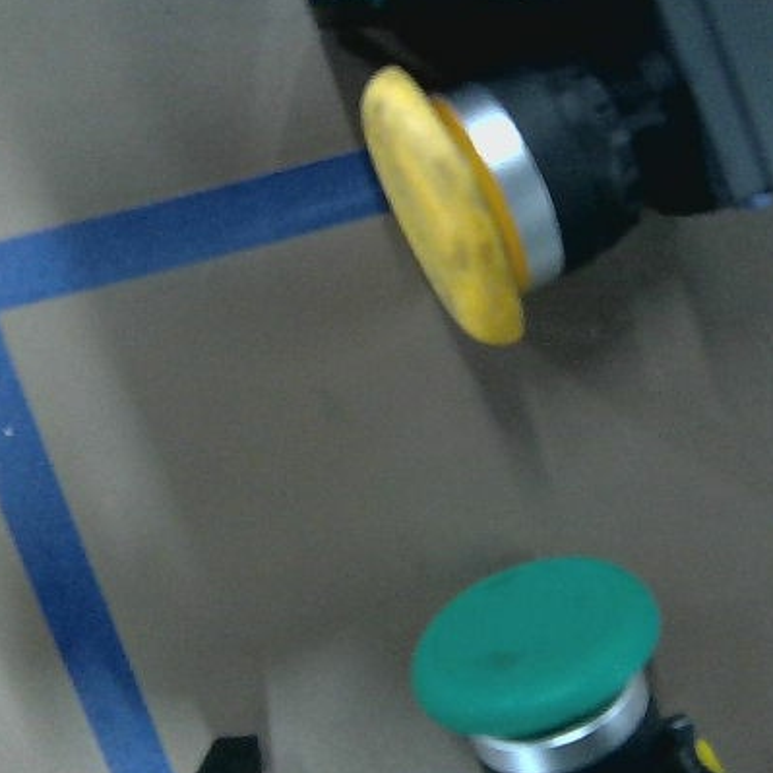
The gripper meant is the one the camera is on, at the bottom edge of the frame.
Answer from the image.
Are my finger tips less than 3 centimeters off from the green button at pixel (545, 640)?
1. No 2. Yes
1
